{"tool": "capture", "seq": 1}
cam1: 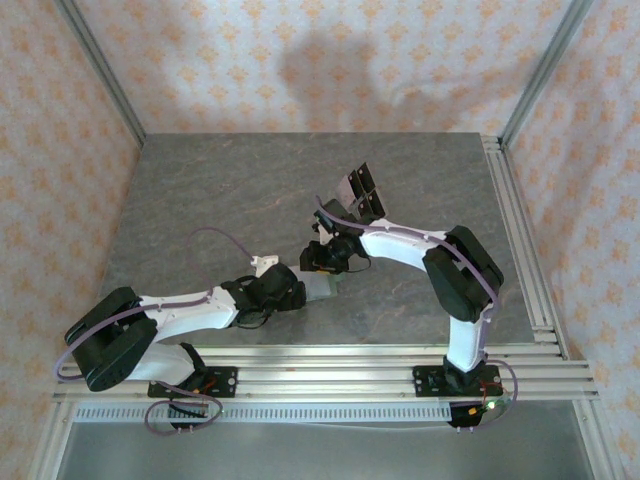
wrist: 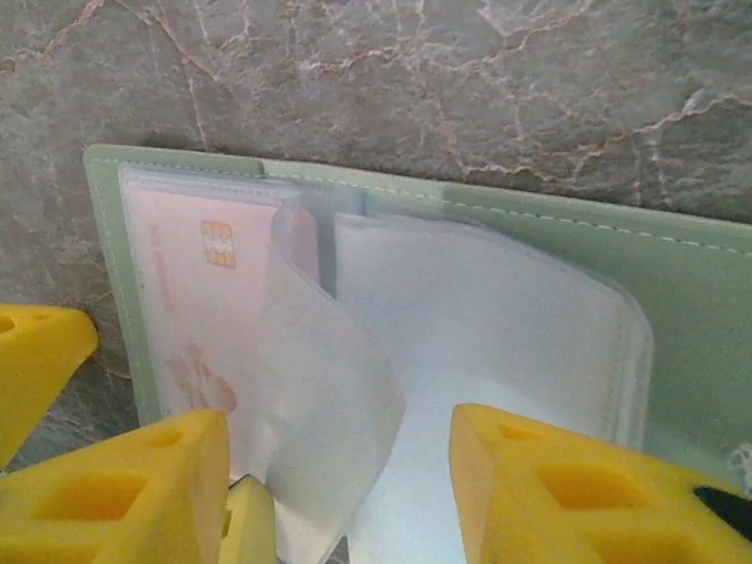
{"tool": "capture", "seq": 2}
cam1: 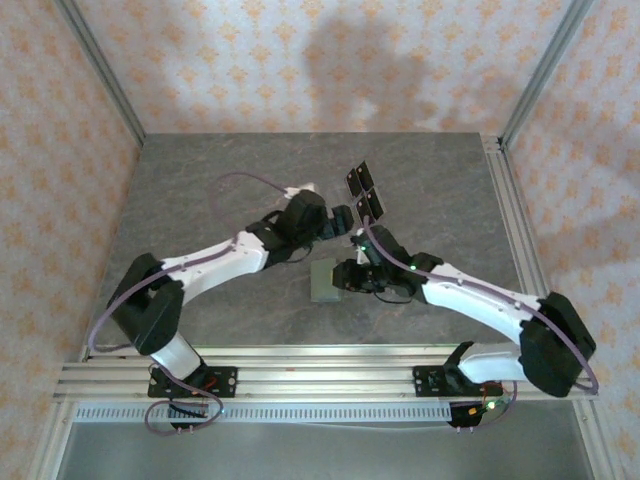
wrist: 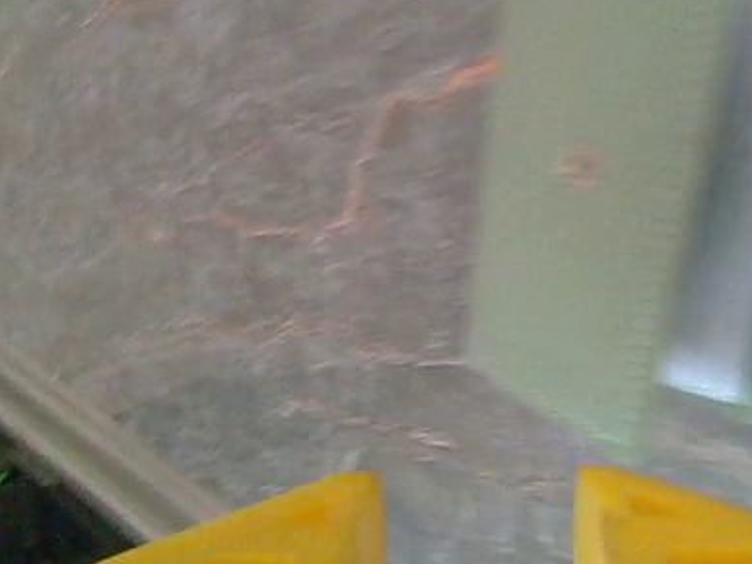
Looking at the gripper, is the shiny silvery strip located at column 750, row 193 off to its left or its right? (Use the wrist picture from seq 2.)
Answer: right
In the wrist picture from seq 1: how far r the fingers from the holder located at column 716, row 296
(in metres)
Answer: ~0.065 metres
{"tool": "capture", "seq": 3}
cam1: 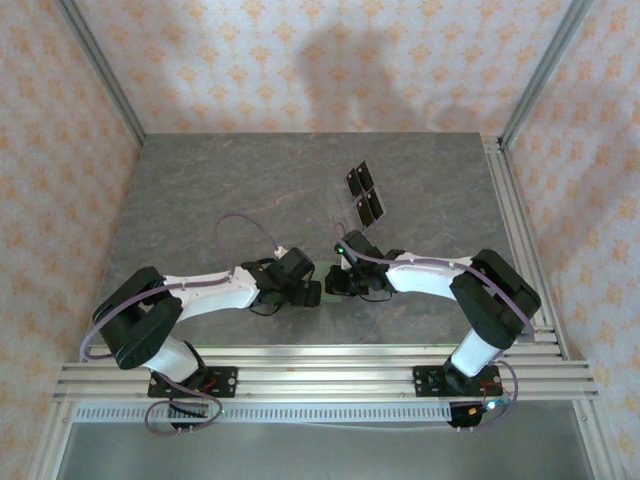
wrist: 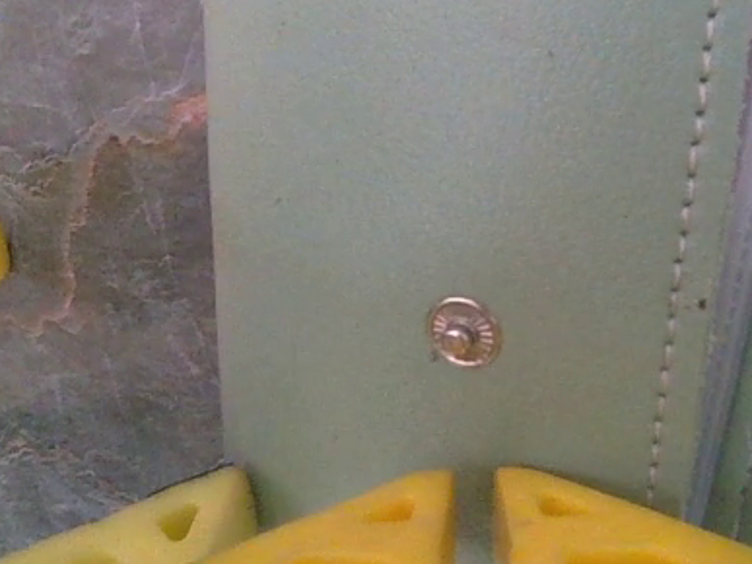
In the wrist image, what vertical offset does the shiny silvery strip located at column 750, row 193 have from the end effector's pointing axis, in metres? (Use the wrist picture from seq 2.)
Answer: up: 0.003 metres
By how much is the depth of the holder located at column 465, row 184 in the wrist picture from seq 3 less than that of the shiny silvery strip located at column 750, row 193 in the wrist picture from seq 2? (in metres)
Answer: 0.089 metres
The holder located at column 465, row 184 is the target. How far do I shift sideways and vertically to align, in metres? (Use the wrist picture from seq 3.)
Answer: left: 0.001 metres and up: 0.040 metres
